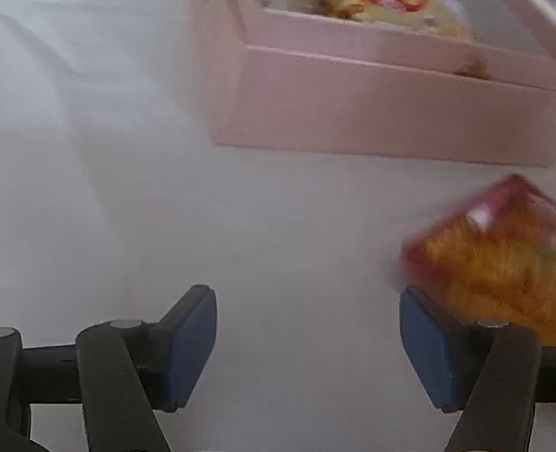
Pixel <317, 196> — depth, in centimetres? ~24.5cm
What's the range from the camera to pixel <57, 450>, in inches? ~5.5in
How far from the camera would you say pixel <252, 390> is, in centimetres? ~17.5cm
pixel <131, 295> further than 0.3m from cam no
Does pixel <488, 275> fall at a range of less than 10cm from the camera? no
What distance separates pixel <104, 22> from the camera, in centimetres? ~29.2cm
